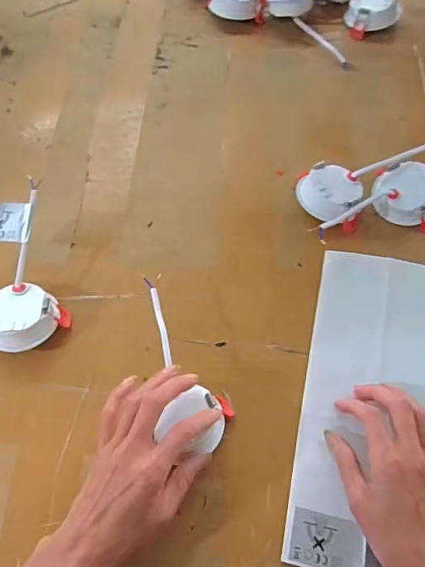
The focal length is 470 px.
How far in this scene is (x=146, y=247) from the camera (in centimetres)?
51.1

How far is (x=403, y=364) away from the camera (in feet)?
1.45

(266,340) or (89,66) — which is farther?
(89,66)

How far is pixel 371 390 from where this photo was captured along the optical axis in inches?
16.48

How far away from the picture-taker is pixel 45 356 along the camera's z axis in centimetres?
45.3

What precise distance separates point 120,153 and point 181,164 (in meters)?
0.08

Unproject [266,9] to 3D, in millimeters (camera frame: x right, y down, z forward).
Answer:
(76, -386, 661)

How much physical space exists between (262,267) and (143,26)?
0.42 metres

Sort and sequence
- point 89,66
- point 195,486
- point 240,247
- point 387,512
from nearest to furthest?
point 387,512 → point 195,486 → point 240,247 → point 89,66

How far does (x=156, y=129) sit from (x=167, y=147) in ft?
0.11

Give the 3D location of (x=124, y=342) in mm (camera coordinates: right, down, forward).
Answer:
(-88, 59, 464)

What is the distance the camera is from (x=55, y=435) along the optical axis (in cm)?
42.2

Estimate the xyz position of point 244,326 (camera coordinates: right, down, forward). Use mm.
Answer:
(32, 43, 466)

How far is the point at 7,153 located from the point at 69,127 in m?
0.08

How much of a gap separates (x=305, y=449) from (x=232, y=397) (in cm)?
7.8

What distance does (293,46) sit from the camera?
2.124ft

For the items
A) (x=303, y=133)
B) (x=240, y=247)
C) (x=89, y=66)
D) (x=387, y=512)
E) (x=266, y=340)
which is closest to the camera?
(x=387, y=512)

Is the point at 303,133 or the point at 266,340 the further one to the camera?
the point at 303,133

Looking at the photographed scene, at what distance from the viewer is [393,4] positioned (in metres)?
0.64

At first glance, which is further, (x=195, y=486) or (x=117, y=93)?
(x=117, y=93)

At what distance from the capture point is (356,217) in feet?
1.69

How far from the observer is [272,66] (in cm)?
63.3

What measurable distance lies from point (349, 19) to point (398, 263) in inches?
15.32
